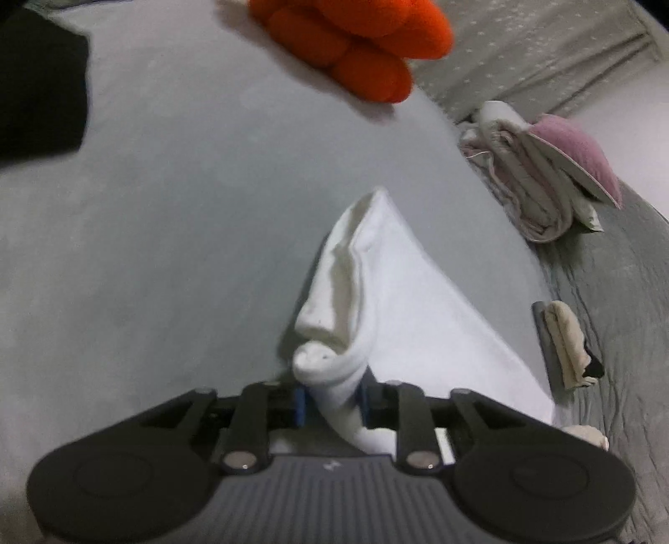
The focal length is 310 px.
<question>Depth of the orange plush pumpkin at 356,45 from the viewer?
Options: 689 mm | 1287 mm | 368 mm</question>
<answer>368 mm</answer>
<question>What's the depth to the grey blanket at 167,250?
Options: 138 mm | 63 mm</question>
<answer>138 mm</answer>
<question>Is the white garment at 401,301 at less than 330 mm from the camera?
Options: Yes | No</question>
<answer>Yes</answer>
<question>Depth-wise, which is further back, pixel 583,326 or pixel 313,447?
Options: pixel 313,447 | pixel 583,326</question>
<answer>pixel 583,326</answer>
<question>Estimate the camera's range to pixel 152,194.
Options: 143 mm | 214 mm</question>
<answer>143 mm</answer>
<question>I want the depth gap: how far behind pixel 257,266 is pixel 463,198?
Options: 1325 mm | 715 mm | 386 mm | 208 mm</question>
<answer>386 mm</answer>
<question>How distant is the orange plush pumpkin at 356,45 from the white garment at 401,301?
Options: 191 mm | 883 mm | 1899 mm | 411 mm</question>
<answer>411 mm</answer>
